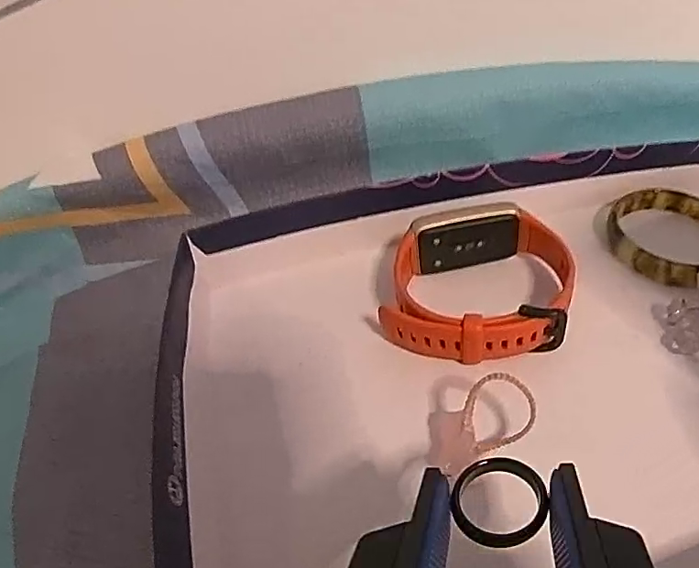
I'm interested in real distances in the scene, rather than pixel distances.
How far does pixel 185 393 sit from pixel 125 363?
0.173 ft

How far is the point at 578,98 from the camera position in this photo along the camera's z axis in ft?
0.913

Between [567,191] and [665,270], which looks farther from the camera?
[567,191]

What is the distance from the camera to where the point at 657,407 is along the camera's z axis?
15.9 centimetres

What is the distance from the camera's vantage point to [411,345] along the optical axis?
190 millimetres

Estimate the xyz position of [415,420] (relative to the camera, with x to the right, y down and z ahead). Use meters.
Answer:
(0.020, 0.043, 0.173)

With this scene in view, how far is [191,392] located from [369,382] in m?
0.061

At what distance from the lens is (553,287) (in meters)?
0.206

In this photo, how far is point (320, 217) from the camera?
0.755 ft

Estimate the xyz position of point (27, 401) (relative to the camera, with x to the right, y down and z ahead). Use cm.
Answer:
(-14.2, 4.4, 21.1)

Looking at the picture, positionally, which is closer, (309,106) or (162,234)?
(309,106)

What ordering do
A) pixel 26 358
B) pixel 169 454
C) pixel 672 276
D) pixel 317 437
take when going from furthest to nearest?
pixel 26 358 → pixel 672 276 → pixel 317 437 → pixel 169 454

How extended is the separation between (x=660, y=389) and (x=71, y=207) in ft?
0.952

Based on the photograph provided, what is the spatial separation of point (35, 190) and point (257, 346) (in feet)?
0.560

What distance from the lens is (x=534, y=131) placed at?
0.935ft

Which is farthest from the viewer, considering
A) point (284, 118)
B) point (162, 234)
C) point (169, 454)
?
point (162, 234)

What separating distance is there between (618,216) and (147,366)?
21.0 cm

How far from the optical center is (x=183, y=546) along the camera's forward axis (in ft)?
0.433

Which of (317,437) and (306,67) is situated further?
(306,67)

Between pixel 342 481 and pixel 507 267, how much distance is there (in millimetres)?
109

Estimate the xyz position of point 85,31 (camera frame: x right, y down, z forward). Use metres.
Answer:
(-0.141, -0.127, 0.245)

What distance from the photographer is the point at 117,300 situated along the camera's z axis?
0.246m

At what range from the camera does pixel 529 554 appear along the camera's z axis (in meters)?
0.133
